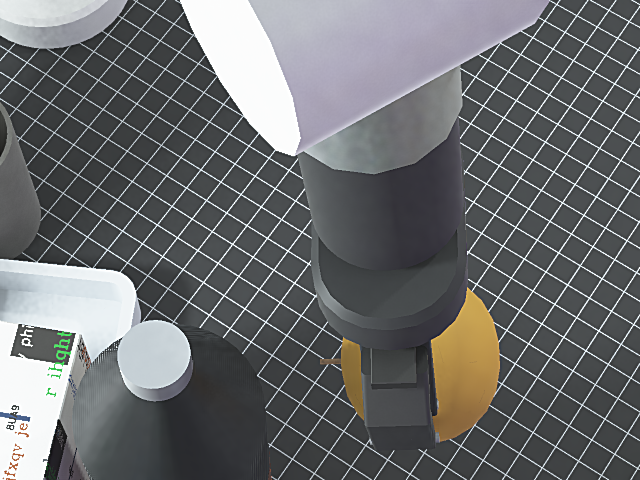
Say which is more distant from the camera: pixel (484, 185) or pixel (137, 463). Reply in plain English. -> That's pixel (484, 185).
Tell me how far into the scene the bottle at (171, 409) sits, measured from the camera. No need to be exact. Reply in plain English. -> 69 centimetres, roughly.
Range to pixel (324, 166)? No need to be exact. Reply in plain English. -> I'd say 56 centimetres.
I'd like to know the distance between the bottle at (171, 409) and pixel (137, 463). No need to be exact. Reply in plain English. -> Around 4 centimetres, point to point.
What's the range from the camera to pixel (162, 92)? No need to be exact. Reply in plain English. -> It's roughly 108 centimetres from the lens.
From pixel (324, 166), how far is pixel (90, 139)? No need to be exact. Reply in plain English. -> Just about 52 centimetres.
What is the distance between the camera and pixel (14, 222)? No need to be exact. Reply in plain English. -> That's 99 centimetres.
How much distance separates the camera from pixel (330, 286)? No need to be exact. Reply in plain English. -> Depth: 62 centimetres.
